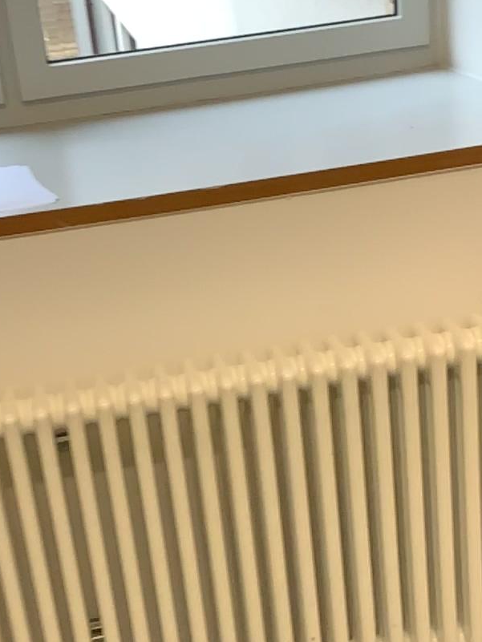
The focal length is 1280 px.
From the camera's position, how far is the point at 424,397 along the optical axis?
1.94 meters

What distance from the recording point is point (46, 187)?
6.73 feet

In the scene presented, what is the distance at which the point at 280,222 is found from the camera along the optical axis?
198cm

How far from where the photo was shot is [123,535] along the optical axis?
1.97m

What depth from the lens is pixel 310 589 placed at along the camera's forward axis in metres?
2.06

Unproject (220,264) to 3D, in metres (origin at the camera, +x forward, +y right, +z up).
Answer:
(1.99, -0.03, 0.09)

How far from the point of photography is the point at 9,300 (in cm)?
195

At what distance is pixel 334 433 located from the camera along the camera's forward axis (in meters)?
1.96

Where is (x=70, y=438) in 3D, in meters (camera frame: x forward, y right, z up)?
(1.89, -0.25, -0.18)

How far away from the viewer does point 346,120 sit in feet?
7.63

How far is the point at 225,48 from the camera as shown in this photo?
270 cm

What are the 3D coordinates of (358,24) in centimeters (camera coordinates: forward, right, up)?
(273, 25, 62)
